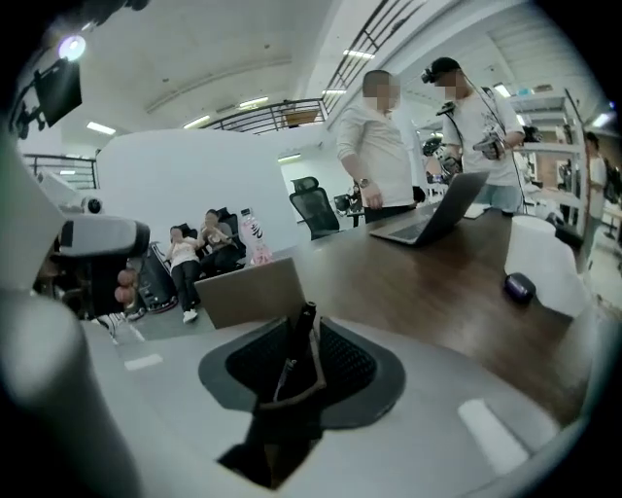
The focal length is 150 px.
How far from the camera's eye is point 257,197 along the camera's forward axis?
2272 mm

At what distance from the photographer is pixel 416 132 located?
1475 mm

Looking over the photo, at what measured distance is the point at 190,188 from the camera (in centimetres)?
190.7

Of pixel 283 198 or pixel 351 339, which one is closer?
pixel 351 339

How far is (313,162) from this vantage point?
4.141 meters

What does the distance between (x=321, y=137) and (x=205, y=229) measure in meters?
3.612

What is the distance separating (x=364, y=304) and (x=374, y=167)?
2.714 ft

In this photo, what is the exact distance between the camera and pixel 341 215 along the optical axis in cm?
431.3

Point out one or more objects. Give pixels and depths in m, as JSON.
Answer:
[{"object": "dark pen", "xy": [299, 341], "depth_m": 0.107}]

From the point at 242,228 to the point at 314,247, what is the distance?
285mm

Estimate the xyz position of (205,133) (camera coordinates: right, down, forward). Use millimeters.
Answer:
(-1689, -1821, 1739)

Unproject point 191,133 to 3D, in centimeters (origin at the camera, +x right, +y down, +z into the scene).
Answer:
(-192.6, -183.6, 165.9)

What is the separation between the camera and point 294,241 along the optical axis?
2.621 meters

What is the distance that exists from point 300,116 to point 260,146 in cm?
227.9

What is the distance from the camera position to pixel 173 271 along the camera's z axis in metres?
1.364

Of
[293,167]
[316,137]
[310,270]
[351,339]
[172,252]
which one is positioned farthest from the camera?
[293,167]

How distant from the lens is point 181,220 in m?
1.983

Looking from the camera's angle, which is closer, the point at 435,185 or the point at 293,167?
the point at 435,185
